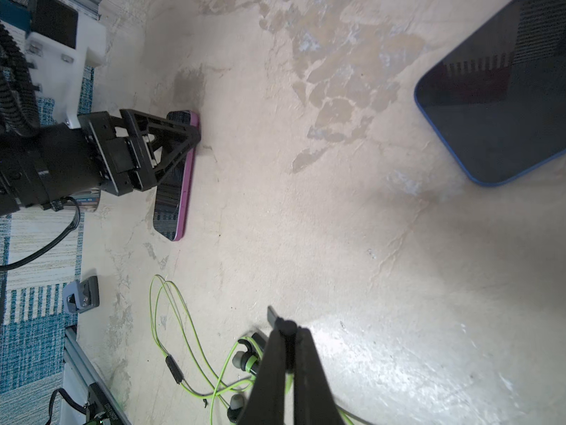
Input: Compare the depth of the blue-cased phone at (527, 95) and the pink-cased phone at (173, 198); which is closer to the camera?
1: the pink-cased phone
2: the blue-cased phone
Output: 2
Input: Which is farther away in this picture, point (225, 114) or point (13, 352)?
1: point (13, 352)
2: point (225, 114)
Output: 1
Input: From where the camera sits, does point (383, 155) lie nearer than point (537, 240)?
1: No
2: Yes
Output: 1
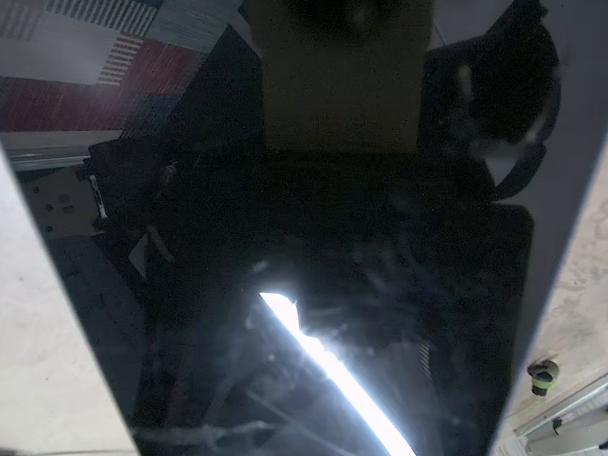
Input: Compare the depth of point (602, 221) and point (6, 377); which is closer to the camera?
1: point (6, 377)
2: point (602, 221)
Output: 1
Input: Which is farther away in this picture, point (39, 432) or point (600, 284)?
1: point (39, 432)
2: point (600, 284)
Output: 2
